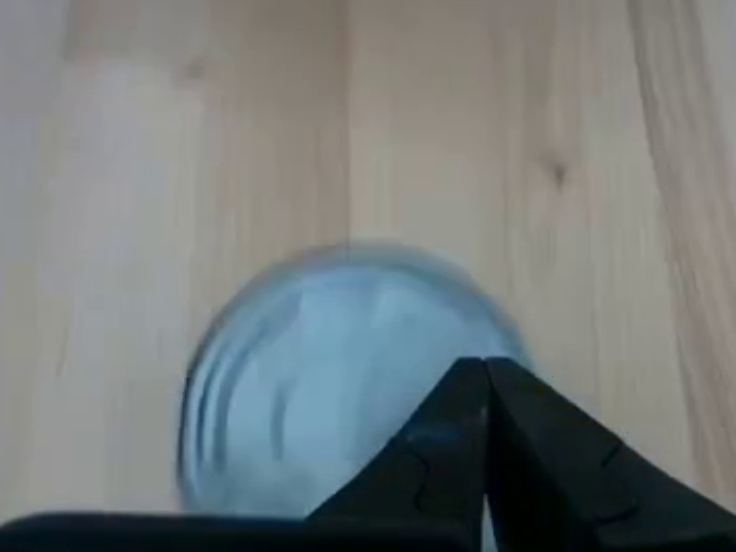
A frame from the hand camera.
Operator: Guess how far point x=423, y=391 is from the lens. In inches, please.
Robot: 7.2 in
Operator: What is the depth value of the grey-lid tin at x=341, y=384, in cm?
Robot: 18.4 cm
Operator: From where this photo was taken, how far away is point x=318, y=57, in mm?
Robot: 215 mm
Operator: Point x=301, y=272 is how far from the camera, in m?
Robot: 0.195 m
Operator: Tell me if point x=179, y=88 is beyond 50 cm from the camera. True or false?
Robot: false
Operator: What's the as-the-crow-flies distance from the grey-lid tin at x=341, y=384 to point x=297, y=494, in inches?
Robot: 1.2 in
